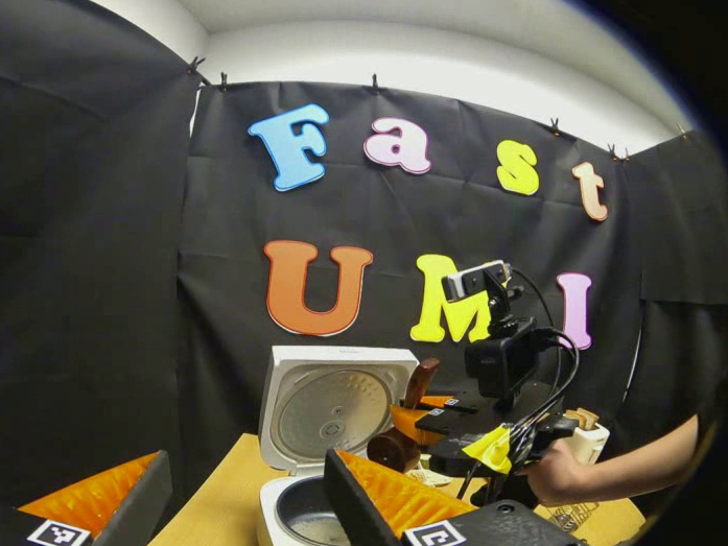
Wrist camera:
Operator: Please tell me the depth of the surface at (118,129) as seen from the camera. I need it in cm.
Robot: 59.1 cm.
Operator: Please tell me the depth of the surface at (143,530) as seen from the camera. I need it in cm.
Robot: 6.4 cm.
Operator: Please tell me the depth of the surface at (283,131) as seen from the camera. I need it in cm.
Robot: 96.4 cm.
